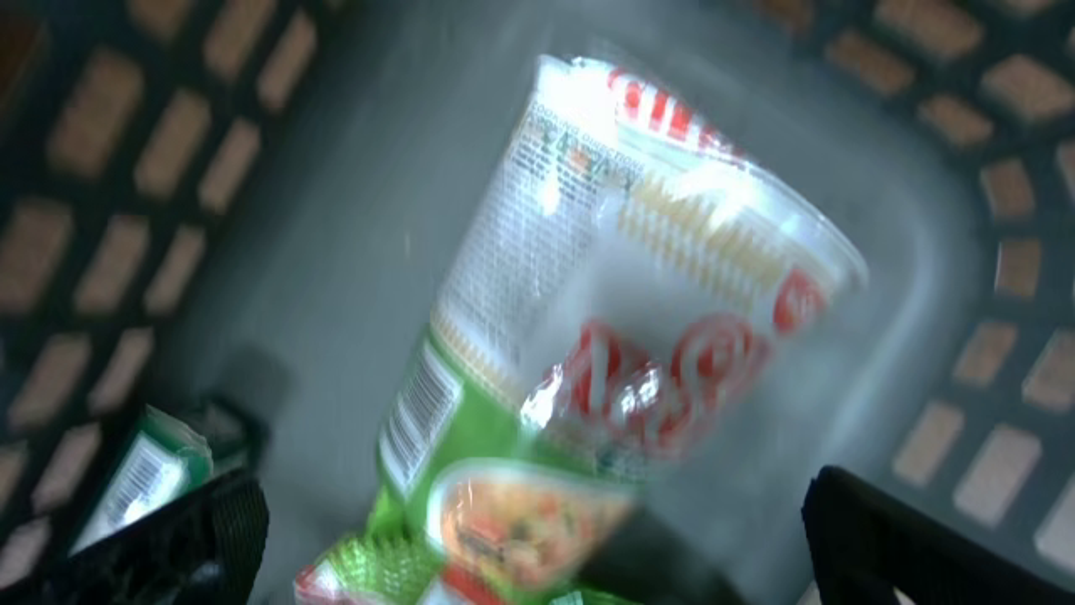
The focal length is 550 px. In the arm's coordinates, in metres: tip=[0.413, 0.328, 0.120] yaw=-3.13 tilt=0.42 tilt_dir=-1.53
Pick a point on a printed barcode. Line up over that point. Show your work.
Printed barcode: at (427, 400)
Where the gripper would land: (536, 451)
Offset right in the picture ≈ -0.026 m
Offset up in the picture ≈ 0.009 m
Picture right, in the arm's axes = (cos(yaw), sin(yaw)) = (cos(-3.13), sin(-3.13)) = (-1.000, -0.012)
Picture up, in the arm's axes = (-sin(yaw), cos(yaw)) = (0.012, -1.000)
Move = offset right * picture right + offset up * picture up = -0.026 * (-1.000, -0.012) + 0.009 * (0.012, -1.000) = (0.026, -0.009) m
New position = tip + move = (0.413, 0.328) + (0.026, -0.009) = (0.439, 0.319) m
Length of the move = sqrt(0.026^2 + (-0.009)^2) = 0.028 m
Already lined up (within 0.02 m)? 0.028 >= 0.02, so no
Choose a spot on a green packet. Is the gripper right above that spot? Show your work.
Green packet: at (165, 468)
Where the gripper would land: (536, 451)
Offset right in the picture ≈ -0.110 m
Offset up in the picture ≈ -0.019 m
Picture right, in the arm's axes = (cos(yaw), sin(yaw)) = (cos(-3.13), sin(-3.13)) = (-1.000, -0.012)
Picture up, in the arm's axes = (-sin(yaw), cos(yaw)) = (0.012, -1.000)
Move = offset right * picture right + offset up * picture up = -0.110 * (-1.000, -0.012) + (-0.019) * (0.012, -1.000) = (0.110, 0.020) m
New position = tip + move = (0.413, 0.328) + (0.110, 0.020) = (0.523, 0.348) m
Length of the move = sqrt(0.110^2 + 0.020^2) = 0.112 m
Lined up (within 0.02 m)? 0.112 >= 0.02, so no
